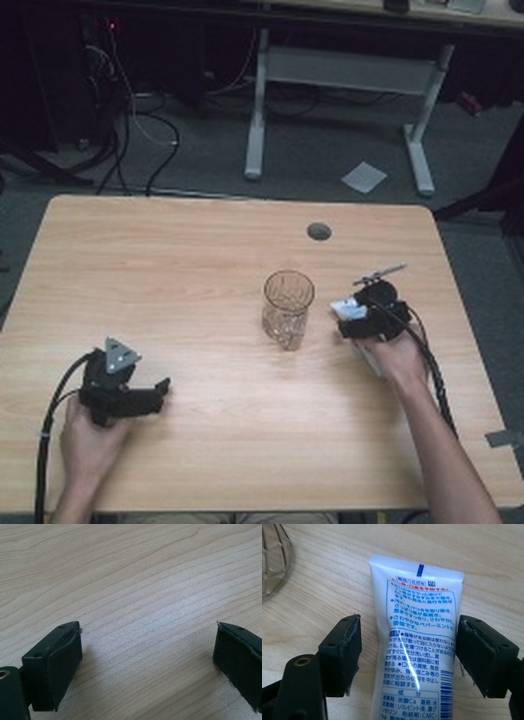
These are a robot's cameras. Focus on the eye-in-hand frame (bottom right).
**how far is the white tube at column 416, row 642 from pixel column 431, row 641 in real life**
roughly 0.8 centimetres

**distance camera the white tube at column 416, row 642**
roughly 8.3 centimetres

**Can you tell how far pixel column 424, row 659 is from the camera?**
roughly 8.0 centimetres

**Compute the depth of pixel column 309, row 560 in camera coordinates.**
roughly 12.3 centimetres

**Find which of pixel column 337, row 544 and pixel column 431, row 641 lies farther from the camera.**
pixel column 337, row 544

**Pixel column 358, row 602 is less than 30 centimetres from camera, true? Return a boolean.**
true

